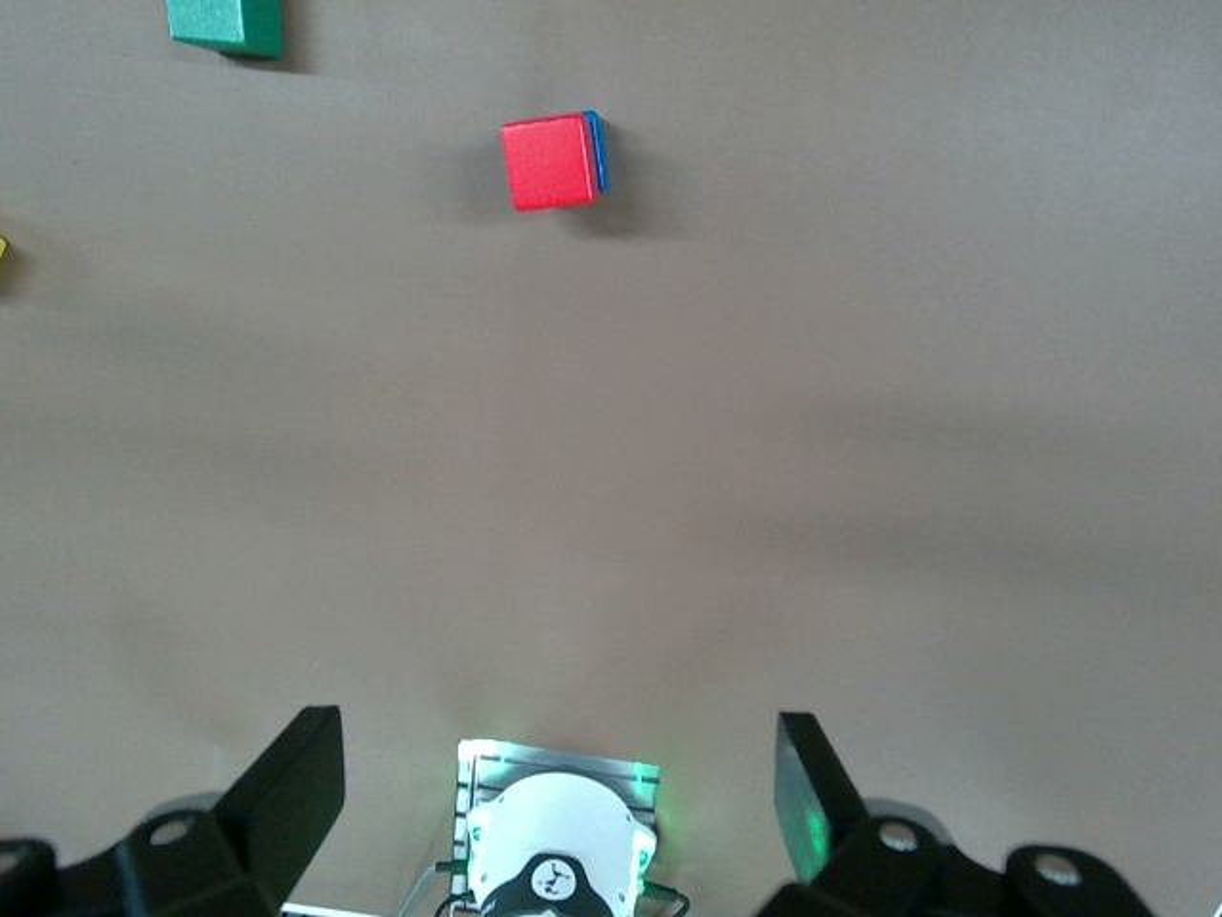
Prompt: Is the 2.8 cm opening of the gripper too small for the red block at (548, 151)?
Response: yes

Prompt: Is the green block at (260, 29) positioned on the right or on the left of the red block at (548, 151), as seen in the image?
Response: left

